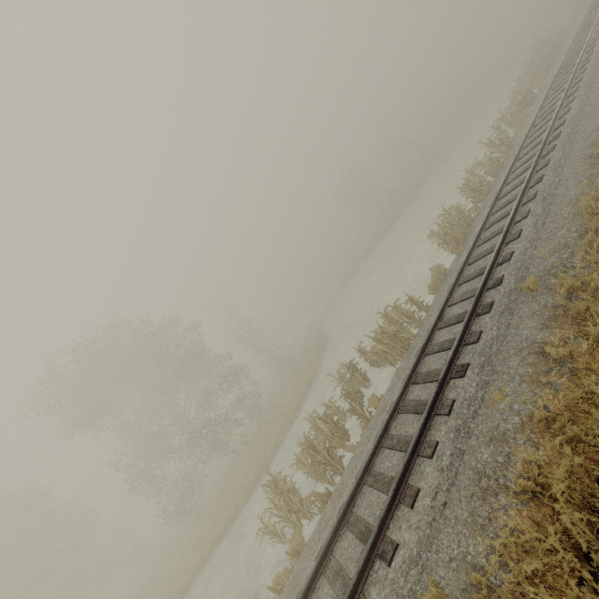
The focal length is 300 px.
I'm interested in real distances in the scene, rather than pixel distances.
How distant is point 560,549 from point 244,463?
23.2 meters

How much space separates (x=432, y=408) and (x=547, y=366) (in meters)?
2.40

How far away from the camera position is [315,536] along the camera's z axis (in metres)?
8.08

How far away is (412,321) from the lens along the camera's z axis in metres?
12.5

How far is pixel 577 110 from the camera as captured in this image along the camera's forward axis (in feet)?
38.0

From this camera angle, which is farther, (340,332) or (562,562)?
(340,332)

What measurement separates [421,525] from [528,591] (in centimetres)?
181

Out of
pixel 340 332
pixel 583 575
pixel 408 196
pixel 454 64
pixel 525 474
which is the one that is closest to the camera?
pixel 583 575

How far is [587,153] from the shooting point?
914 centimetres

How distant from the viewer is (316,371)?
82.3 ft

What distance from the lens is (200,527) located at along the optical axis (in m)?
21.6

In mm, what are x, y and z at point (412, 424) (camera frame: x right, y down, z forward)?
(2773, 3072, 7363)

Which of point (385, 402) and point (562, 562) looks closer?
point (562, 562)

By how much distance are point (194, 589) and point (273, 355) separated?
1939 centimetres

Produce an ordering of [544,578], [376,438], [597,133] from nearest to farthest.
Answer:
[544,578], [376,438], [597,133]

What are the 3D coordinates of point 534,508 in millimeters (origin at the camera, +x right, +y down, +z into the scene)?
(3362, 2987, 4277)

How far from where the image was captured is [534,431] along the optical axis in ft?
16.1

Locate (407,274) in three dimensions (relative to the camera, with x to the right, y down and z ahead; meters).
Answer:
(7.62, -1.75, 21.12)

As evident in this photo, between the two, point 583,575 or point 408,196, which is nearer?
point 583,575
